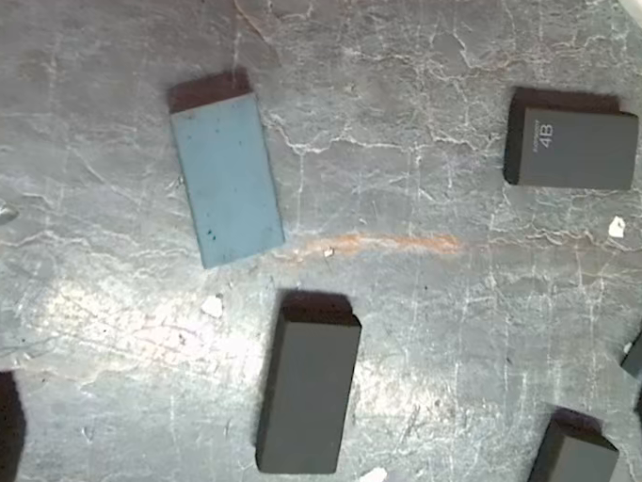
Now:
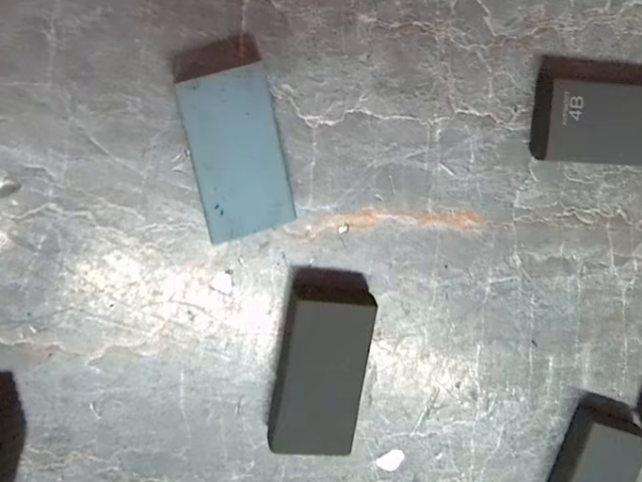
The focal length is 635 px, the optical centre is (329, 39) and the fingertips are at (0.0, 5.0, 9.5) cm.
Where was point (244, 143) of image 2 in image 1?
[236, 171]
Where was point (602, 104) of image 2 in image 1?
[570, 131]
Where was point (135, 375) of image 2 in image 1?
[126, 399]
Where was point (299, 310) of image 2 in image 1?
[287, 331]
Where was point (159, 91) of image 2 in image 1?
[155, 122]
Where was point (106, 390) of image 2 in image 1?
[98, 414]
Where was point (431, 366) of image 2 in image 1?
[412, 385]
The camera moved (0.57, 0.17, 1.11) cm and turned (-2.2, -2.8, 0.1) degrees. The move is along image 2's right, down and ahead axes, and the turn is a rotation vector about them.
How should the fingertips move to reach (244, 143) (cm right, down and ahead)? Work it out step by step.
Match in image 1: (236, 171)
Lens distortion: small
Without the rotation = (236, 171) rotated by (2.2, 2.8, -0.1) degrees = (268, 145)
Disparity in x = 268 - 244 = 24 px
Pixels from centre = 268 - 329 = -61 px
Depth = (focal length * move right - pixels from centre * move ahead) / disparity = (635 * 0.57 - (-61) * 1.11) / 24 = (361.95 - (-67.71)) / 24 = 429.66 / 24 = 17.9 cm
Right of the camera = (x - centre x) * depth / focal length = (244 - 329) * 17.9 / 635 = -2.4 cm
Down from the camera = (y - centre y) * depth / focal length = (143 - 39) * 17.9 / 635 = 2.9 cm
Offset = (right, down, depth) - fingertips = (-2.4, 2.9, 17.9) - (0.0, 5.0, 9.5) = (-2.4, -2.1, 8.4) cm
Between the fingers? no
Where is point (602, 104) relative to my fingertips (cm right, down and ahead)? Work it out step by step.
Match in image 1: (570, 131)
Lens distortion: small
Without the rotation = (570, 131) rotated by (2.2, 2.8, -0.1) degrees = (605, 107)
Disparity in x = 605 - 602 = 3 px, too small to triangulate
Estimated depth: about 19.5 cm
Right of the camera = (x - centre x) * depth / focal length = (602 - 329) * 19.5 / 635 = 8.4 cm
Down from the camera = (y - centre y) * depth / focal length = (104 - 39) * 19.5 / 635 = 2.0 cm
Offset = (right, down, depth) - fingertips = (8.4, 2.0, 19.5) - (0.0, 5.0, 9.5) = (8.4, -3.0, 10.0) cm
Between the fingers? no
